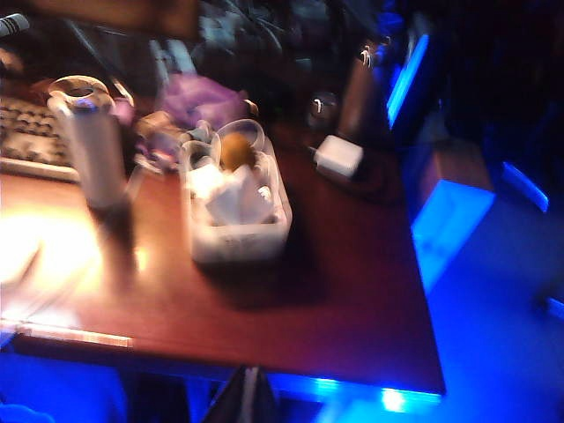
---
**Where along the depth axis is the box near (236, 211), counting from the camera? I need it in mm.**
569

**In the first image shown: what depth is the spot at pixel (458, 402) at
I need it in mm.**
1367

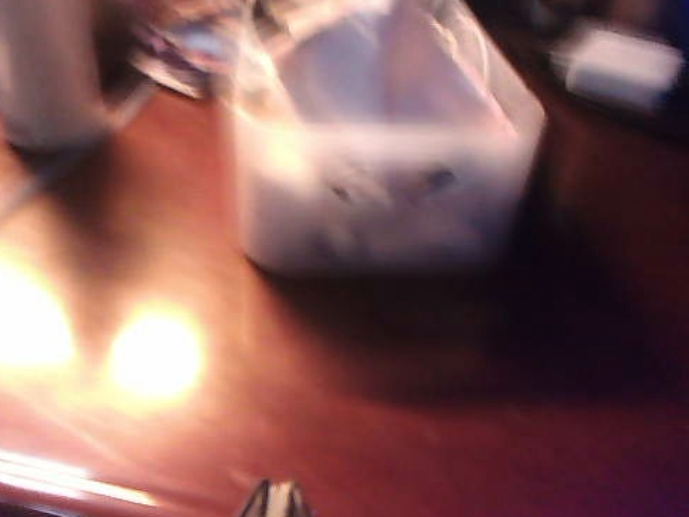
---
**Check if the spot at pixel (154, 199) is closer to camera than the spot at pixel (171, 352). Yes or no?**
no

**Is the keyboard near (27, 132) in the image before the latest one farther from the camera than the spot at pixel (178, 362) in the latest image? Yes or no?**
yes

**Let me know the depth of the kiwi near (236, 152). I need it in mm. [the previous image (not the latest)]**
641

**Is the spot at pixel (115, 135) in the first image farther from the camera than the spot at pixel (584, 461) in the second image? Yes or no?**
yes

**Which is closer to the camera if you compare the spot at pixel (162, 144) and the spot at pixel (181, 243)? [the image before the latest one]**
spot at pixel (181, 243)

